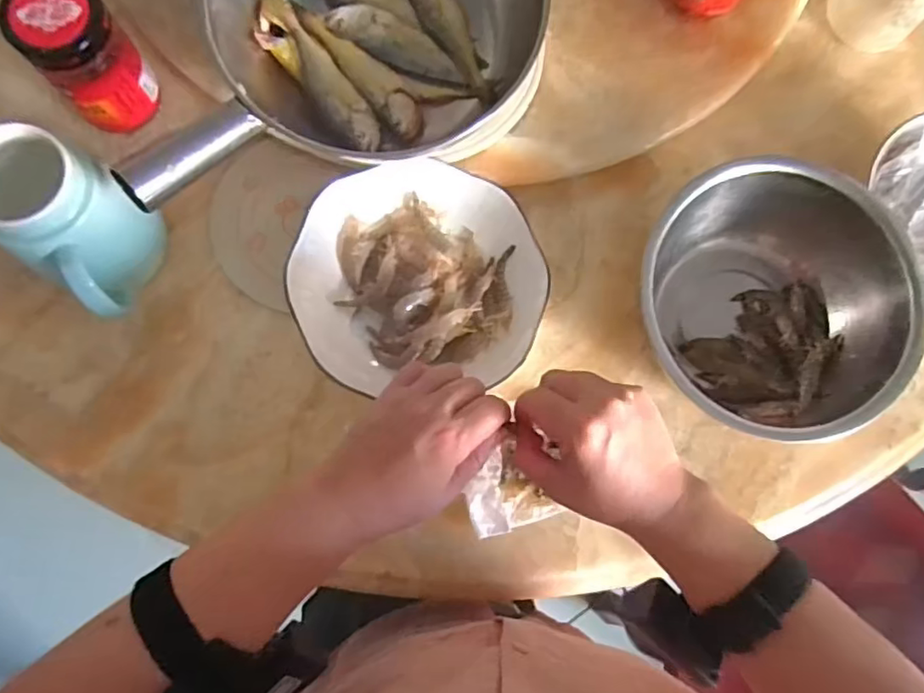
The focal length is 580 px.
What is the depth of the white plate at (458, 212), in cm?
46.4
